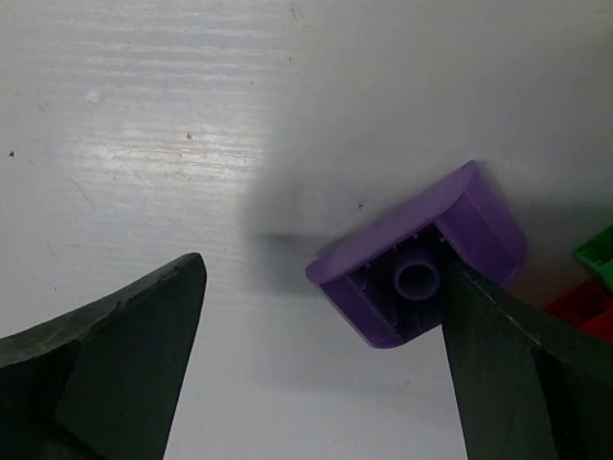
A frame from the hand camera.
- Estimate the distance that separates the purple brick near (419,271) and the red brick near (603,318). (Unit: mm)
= 51
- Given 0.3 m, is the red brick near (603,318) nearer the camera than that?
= yes
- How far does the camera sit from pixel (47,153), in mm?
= 176
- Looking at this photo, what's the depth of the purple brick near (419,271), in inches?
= 6.0
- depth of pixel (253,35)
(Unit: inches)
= 5.8
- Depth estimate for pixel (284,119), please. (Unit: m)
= 0.157
